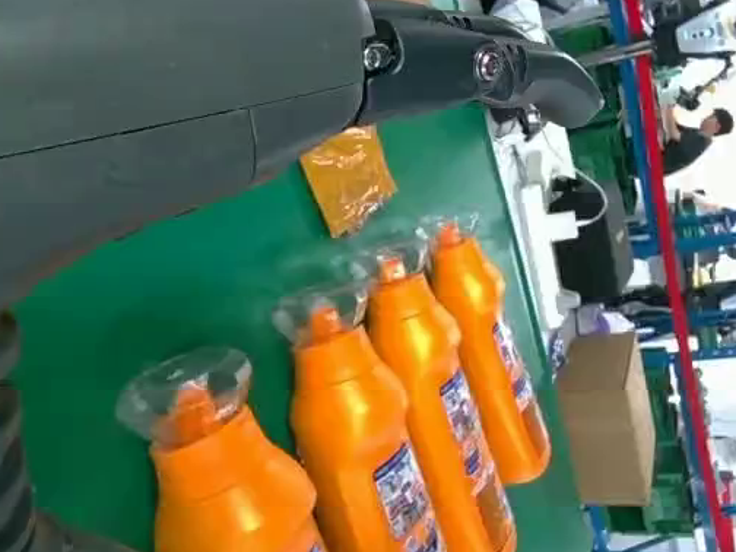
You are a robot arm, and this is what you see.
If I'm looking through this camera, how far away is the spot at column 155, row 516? 327 mm
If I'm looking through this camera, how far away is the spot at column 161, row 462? 316 mm
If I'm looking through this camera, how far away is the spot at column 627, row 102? 2235 mm
